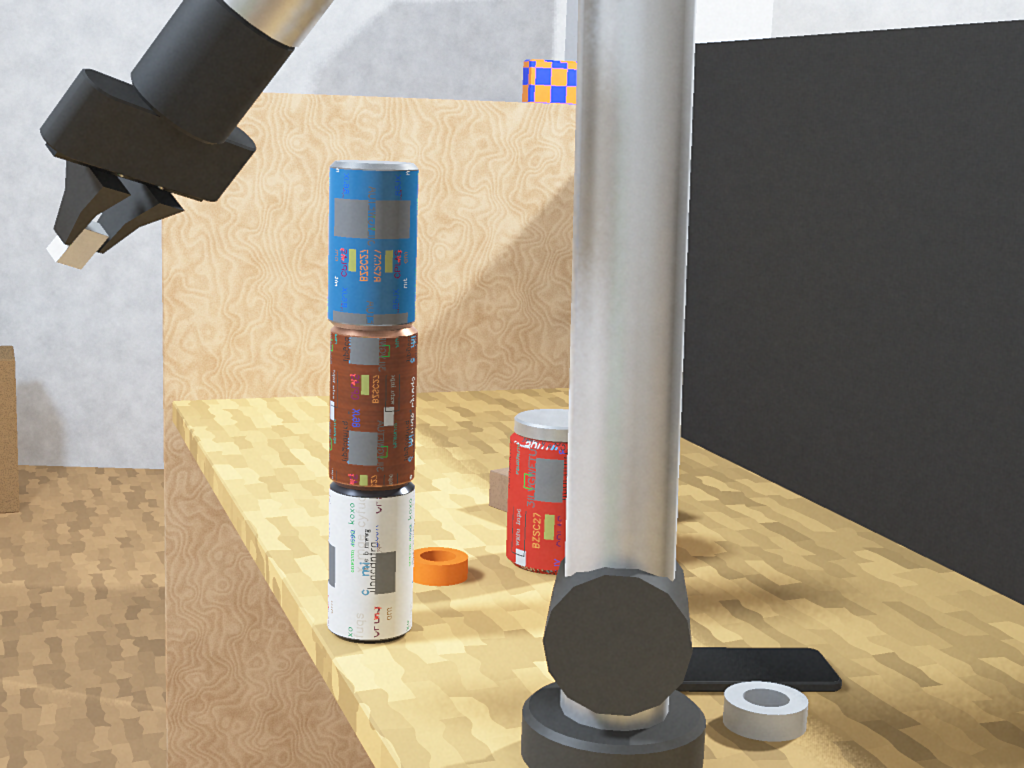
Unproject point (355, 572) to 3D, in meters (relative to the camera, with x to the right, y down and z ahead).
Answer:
(-0.119, 0.143, 1.094)

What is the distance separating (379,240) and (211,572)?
111.5cm

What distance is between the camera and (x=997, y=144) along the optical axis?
4.956ft

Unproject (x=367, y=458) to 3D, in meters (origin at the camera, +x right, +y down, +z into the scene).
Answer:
(-0.108, 0.056, 1.075)

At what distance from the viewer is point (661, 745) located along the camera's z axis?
2.848 ft

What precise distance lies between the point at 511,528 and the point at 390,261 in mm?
345

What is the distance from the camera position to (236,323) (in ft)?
6.527

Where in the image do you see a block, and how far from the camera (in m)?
(79, 247), 0.887 m

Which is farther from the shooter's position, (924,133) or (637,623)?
(924,133)

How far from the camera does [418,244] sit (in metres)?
2.057

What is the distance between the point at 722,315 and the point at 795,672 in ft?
3.541

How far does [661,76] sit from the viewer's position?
814mm

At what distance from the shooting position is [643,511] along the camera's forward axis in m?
0.859

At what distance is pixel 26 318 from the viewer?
431.3cm

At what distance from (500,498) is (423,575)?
25.6 centimetres

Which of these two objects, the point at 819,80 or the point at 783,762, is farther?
the point at 819,80

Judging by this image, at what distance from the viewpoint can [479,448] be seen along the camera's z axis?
176.5 centimetres

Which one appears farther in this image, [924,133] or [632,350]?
[924,133]

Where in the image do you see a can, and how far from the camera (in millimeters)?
(372, 408), 1068 millimeters
